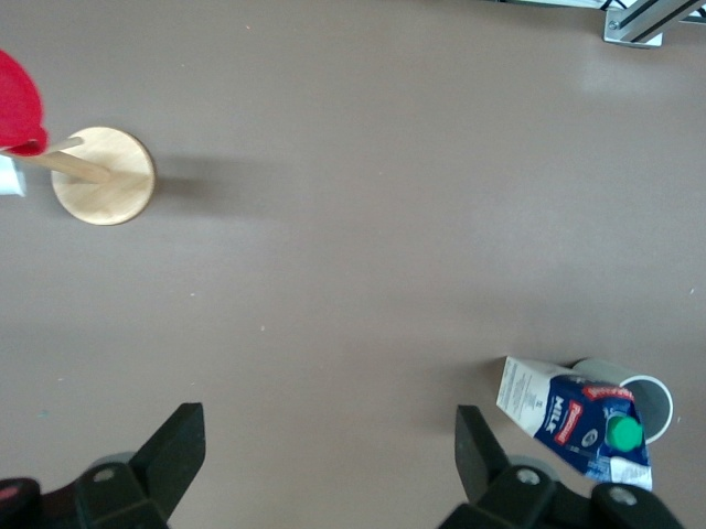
is point column 327, row 435 nearer to camera compared to the milk @ column 574, row 413 Answer: nope
Range to the cup @ column 654, row 405? Answer: 527 millimetres
1000 millimetres — is point column 330, row 496 closer than that to the camera? Answer: yep
Quick one: depth of point column 639, row 294? Answer: 597 millimetres
Say the depth of point column 371, row 40. Answer: 562 millimetres
please estimate depth for point column 154, row 197 Answer: 557 millimetres
